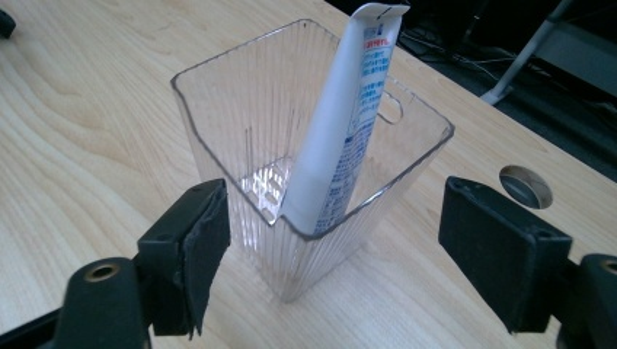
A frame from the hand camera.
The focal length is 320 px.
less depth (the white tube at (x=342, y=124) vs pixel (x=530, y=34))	the white tube at (x=342, y=124)
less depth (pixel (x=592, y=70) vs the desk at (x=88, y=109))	the desk at (x=88, y=109)
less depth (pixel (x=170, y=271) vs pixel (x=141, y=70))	pixel (x=170, y=271)
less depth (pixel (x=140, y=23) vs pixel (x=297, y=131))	pixel (x=297, y=131)
